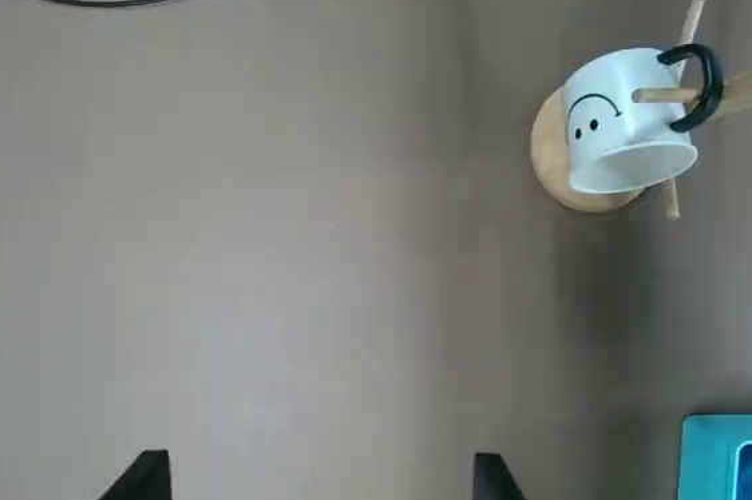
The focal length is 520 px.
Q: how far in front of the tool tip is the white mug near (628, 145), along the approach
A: Roughly 24.9 cm ahead of the tips.
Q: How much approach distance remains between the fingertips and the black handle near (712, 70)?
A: 23.2 cm ahead.
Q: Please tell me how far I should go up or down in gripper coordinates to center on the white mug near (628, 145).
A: The gripper should go 13.0 cm up.
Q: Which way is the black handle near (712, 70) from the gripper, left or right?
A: The answer is right.
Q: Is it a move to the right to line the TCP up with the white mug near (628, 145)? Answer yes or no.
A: Yes
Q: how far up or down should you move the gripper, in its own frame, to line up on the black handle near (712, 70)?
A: Move the gripper 17.9 cm up.
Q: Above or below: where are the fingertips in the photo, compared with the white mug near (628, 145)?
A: The fingertips appear below the white mug near (628, 145) in the photo.
